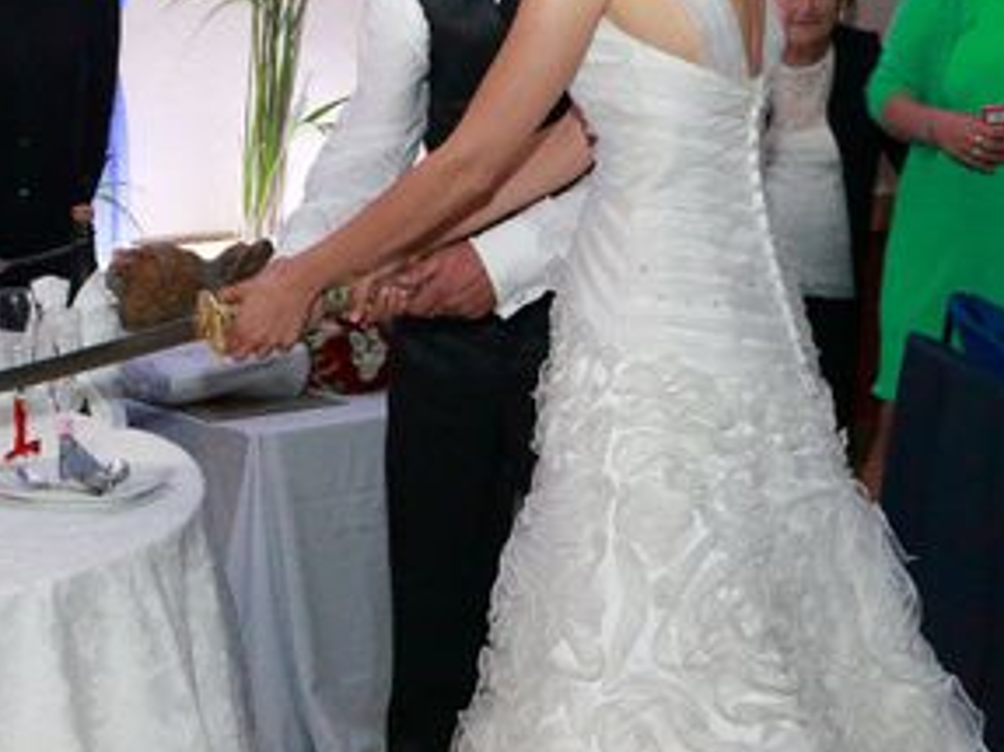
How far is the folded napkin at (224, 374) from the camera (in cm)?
414.5
